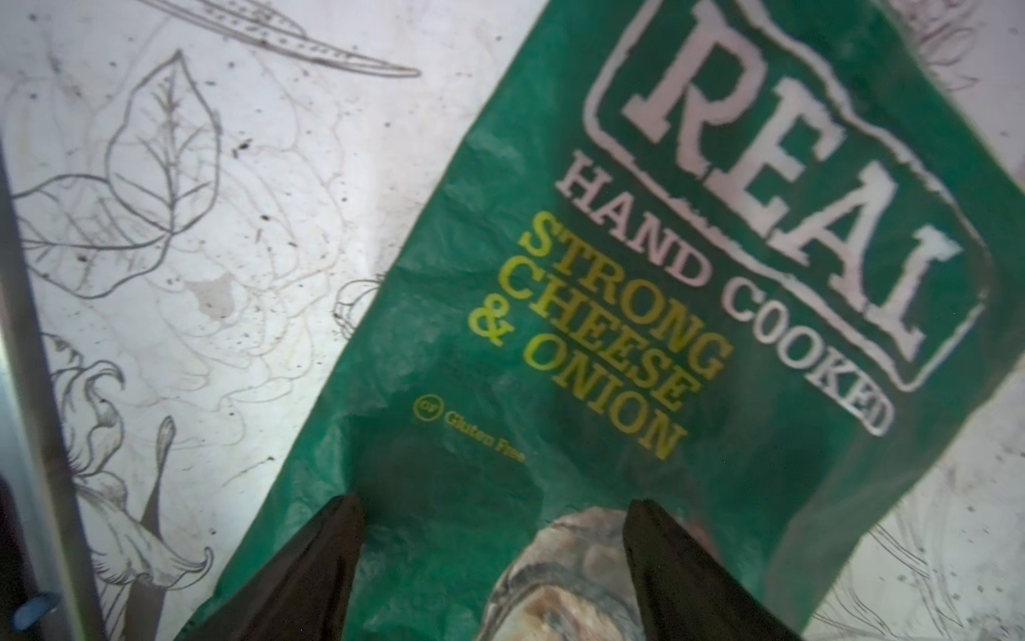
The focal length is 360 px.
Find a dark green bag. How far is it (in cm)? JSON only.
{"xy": [699, 305], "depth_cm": 10.2}
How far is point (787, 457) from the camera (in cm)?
10.8
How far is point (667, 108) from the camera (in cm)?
9.5
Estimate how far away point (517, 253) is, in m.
0.10
